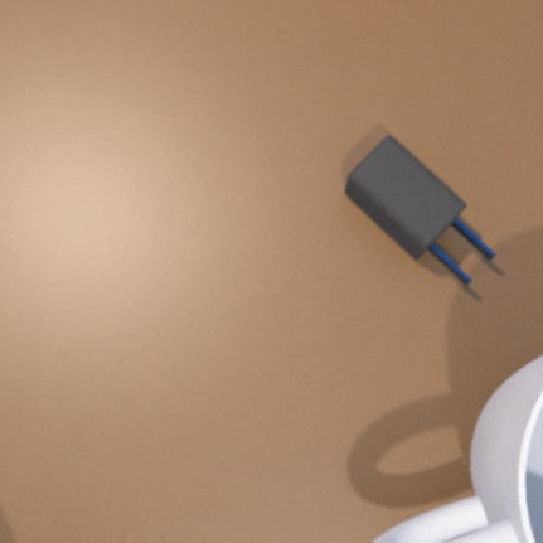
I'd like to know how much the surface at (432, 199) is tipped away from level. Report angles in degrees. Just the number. 0
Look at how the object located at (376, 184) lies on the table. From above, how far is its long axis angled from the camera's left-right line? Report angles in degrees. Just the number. 45
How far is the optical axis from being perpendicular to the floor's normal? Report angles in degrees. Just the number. 80
